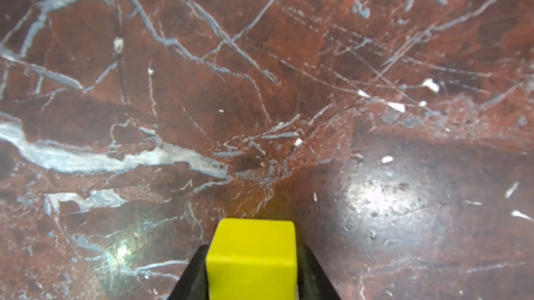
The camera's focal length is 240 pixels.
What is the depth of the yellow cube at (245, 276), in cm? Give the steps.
Actual span ≈ 2.9 cm
Opposite edges: (207, 276), (296, 278)
Span in the image = √((296 - 207)² + (278 - 276)²) = 89 px
Distance = focal length · actual span / span in the image = 240 · 2.9 / 89 = 7.8 cm
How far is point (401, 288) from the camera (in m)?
0.096
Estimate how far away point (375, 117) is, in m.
0.080
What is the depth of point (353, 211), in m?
0.089
